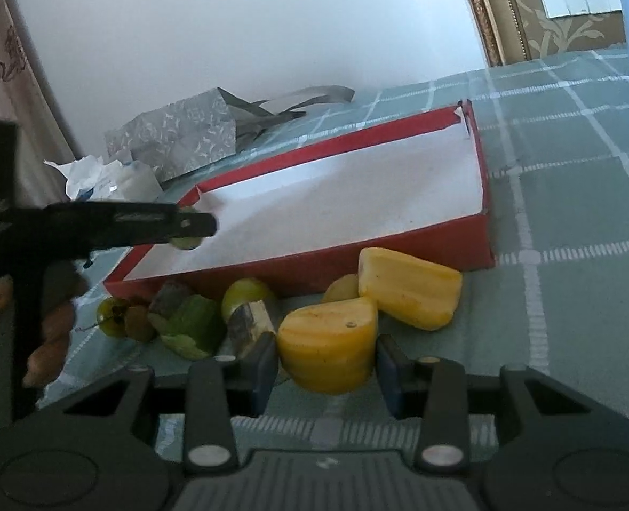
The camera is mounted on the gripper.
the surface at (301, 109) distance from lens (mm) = 710
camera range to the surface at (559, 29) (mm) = 515
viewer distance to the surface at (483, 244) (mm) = 194
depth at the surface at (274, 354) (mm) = 126
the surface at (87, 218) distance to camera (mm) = 193
